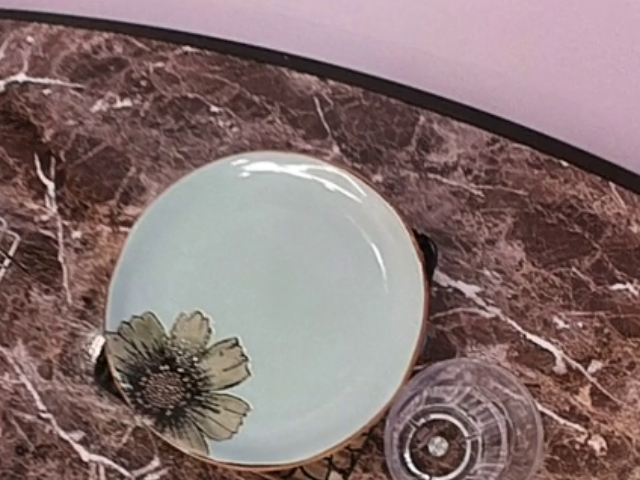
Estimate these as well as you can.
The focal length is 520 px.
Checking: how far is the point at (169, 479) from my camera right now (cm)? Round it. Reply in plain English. The distance between the lens and the point at (169, 479) is 32 centimetres.
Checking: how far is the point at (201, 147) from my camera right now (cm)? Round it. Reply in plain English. The distance between the lens and the point at (201, 147) is 43 centimetres.
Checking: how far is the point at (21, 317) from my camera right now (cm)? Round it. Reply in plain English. The distance between the lens and the point at (21, 317) is 37 centimetres.
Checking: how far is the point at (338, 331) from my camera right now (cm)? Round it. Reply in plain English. The distance between the lens and the point at (338, 331) is 29 centimetres.
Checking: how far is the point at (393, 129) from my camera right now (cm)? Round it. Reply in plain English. The distance between the lens and the point at (393, 129) is 43 centimetres.
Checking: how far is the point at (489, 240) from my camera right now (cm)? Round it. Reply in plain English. The distance between the lens and the point at (489, 240) is 38 centimetres.
